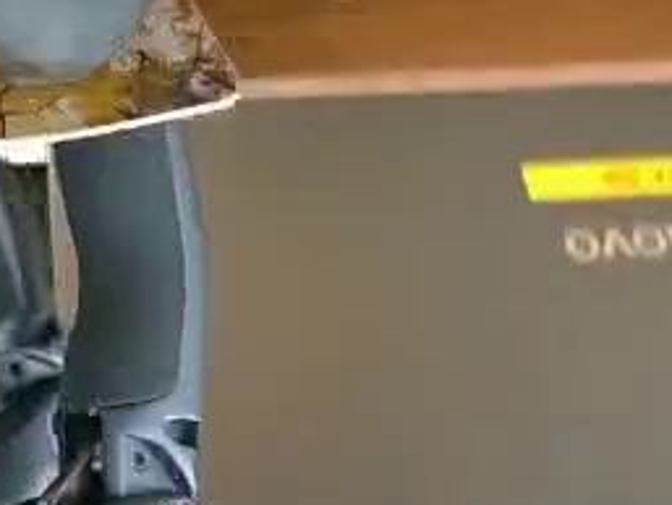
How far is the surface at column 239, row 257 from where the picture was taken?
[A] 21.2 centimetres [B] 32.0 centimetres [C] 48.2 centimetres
[B] 32.0 centimetres
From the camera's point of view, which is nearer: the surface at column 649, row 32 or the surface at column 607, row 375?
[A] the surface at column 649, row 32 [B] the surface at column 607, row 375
[A] the surface at column 649, row 32
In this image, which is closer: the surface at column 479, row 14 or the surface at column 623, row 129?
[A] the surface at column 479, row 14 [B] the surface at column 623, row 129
[A] the surface at column 479, row 14
